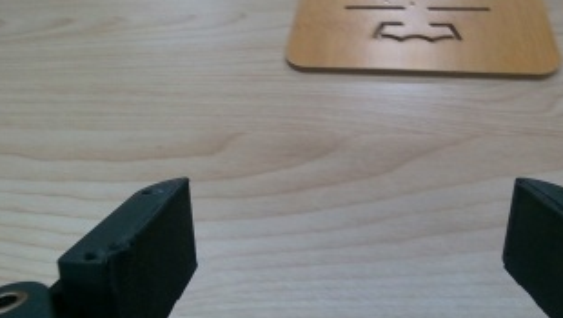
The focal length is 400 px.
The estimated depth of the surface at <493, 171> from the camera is 158 millimetres.
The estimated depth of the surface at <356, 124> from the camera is 184 millimetres.
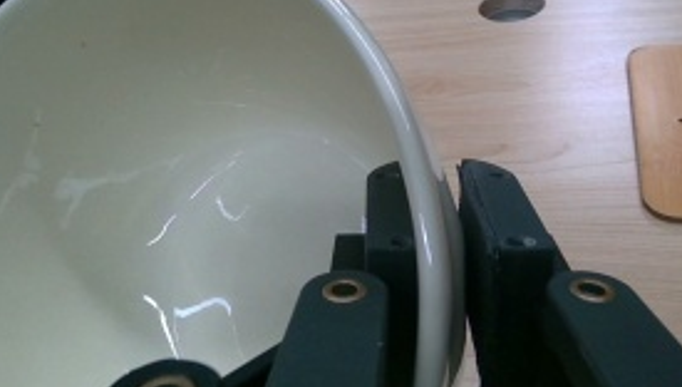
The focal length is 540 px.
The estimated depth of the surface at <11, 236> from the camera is 174 millimetres.
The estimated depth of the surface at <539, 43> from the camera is 349 millimetres.
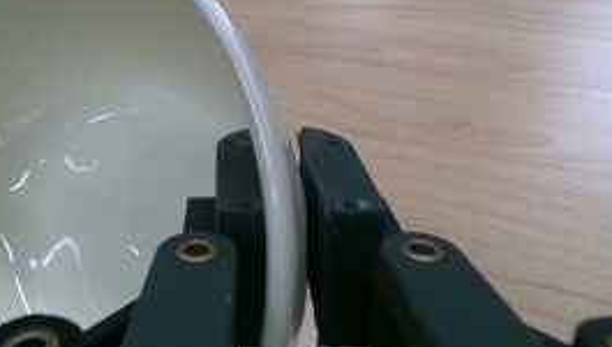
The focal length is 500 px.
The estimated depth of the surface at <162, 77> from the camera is 135 millimetres.
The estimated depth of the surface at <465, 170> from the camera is 285 millimetres.
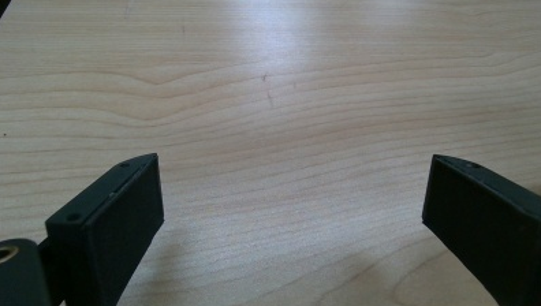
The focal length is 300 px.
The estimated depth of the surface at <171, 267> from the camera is 104 millimetres.
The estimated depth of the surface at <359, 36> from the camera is 200 millimetres.
